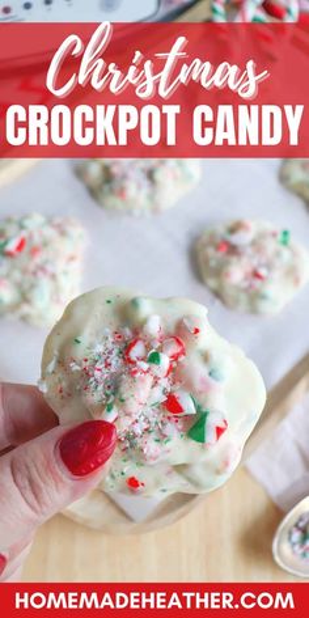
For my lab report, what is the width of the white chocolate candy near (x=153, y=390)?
5.5 centimetres

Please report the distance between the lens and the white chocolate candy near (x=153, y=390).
29.8 centimetres

